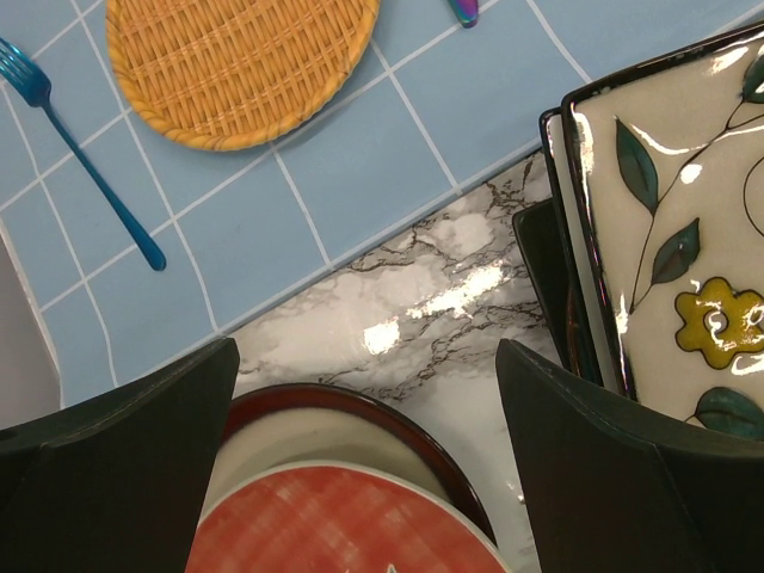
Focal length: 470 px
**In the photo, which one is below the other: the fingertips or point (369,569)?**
point (369,569)

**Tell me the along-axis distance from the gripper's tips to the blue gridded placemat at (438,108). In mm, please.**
163 mm

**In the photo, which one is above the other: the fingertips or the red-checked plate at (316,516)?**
the fingertips

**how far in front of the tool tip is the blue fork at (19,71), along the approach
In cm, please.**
24.6 cm

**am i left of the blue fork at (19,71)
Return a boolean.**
false

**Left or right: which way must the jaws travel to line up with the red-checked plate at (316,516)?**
left

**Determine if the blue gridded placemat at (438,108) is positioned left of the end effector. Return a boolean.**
false

